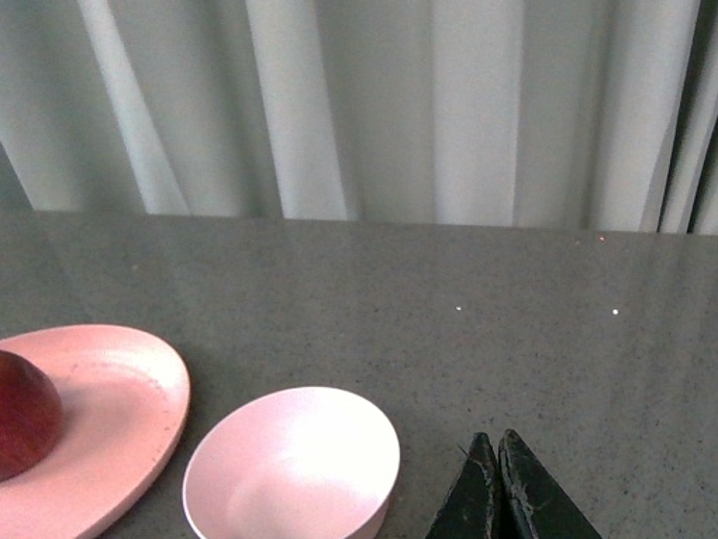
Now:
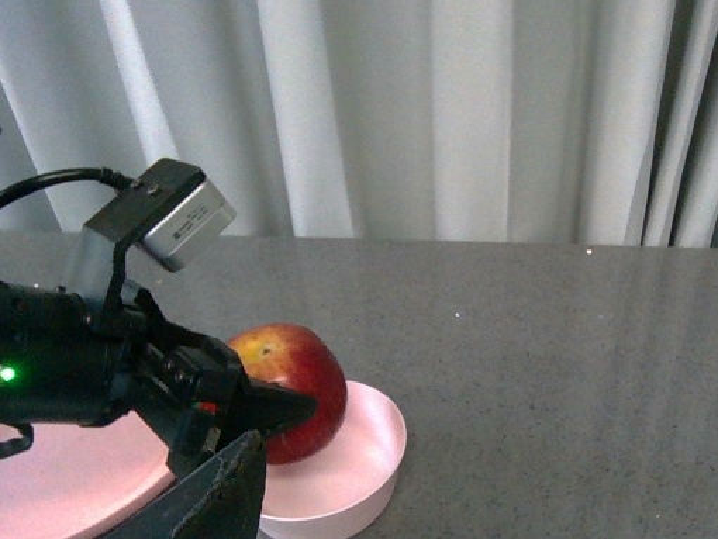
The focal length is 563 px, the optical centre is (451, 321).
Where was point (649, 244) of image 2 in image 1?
[666, 231]
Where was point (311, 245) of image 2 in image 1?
[301, 228]
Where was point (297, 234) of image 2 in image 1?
[287, 215]
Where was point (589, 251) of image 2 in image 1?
[601, 238]
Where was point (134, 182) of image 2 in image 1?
moved
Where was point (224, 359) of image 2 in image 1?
moved
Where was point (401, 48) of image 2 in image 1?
[400, 12]
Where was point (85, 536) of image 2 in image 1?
out of view
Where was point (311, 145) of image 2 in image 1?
[301, 120]
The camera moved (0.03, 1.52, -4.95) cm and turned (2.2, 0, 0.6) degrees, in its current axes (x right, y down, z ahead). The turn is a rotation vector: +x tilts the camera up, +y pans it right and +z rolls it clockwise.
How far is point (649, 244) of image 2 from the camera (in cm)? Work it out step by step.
Same point in image 1: (666, 231)
Lens distortion: small
Without the rotation = (666, 231) rotated by (-2.2, 0, -0.6) degrees = (664, 251)
Parallax in x = 664 - 649 = 15 px
Pixels from centre = 664 - 451 = 213 px
Depth = (focal length * move right - pixels from centre * move ahead) / parallax = (563 * 0.03 - 213 * (-4.95)) / 15 = (16.89 - (-1054.35)) / 15 = 1071.24 / 15 = 71.4 cm
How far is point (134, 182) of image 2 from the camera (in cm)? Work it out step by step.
Same point in image 1: it moved, so can't triangulate
Depth ~ 26.5 cm
